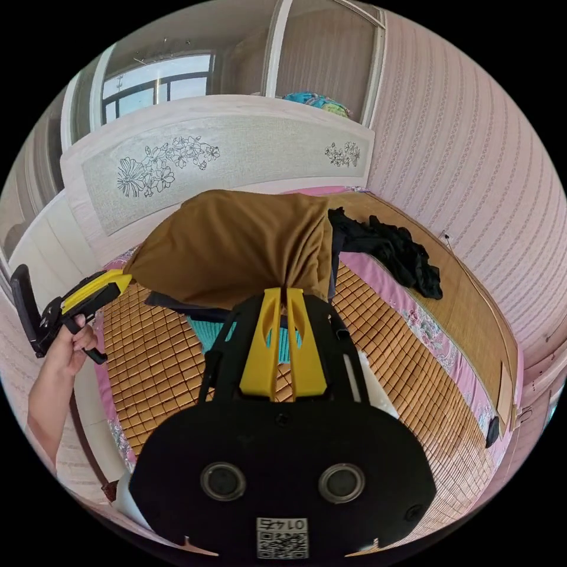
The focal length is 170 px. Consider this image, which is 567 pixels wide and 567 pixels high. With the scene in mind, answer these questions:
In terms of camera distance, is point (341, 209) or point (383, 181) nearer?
point (341, 209)

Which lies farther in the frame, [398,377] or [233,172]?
[233,172]

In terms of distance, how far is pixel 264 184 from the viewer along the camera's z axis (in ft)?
2.27

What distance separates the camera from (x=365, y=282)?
500mm

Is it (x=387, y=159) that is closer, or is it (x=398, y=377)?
(x=398, y=377)

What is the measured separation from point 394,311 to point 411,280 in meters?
0.18

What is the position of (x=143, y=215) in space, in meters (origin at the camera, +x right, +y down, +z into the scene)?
(-0.530, -0.274, 0.454)

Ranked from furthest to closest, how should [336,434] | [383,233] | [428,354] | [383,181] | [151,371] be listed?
[383,181] → [383,233] → [428,354] → [151,371] → [336,434]

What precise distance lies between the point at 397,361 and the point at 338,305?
0.735 ft

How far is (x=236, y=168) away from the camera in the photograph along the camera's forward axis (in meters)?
0.56

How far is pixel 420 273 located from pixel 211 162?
0.90 meters

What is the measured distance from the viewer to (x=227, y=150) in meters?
0.49

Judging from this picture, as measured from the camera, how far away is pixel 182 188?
0.49 m

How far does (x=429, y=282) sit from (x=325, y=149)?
85.1 cm

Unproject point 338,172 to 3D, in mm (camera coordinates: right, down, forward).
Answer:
(345, -737, 881)

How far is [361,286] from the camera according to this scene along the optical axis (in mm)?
488

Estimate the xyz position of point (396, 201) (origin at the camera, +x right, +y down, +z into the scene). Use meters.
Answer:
(0.874, -0.684, 1.027)

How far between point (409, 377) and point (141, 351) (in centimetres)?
68.2

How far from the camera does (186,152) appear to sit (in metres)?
0.41

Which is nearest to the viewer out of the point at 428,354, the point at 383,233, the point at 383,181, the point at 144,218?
the point at 428,354

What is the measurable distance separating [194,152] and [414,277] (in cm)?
92.5

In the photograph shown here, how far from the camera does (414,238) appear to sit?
0.76 meters

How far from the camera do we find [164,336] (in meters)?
0.34
